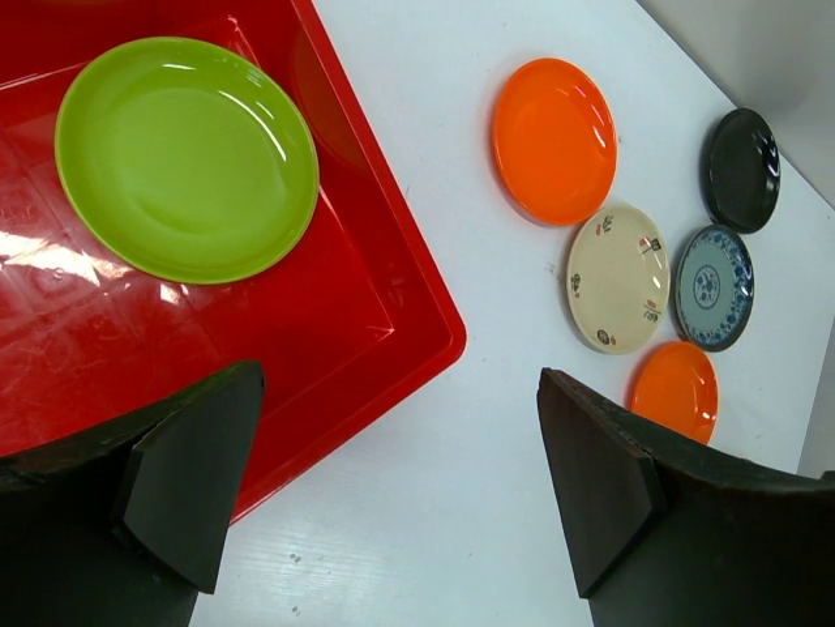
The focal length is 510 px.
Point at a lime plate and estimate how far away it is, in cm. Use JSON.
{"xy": [187, 157], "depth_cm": 32.3}
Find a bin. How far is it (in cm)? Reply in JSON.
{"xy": [326, 327], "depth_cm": 38.5}
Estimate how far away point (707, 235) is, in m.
0.595
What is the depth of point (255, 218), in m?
0.342
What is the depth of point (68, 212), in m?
0.302
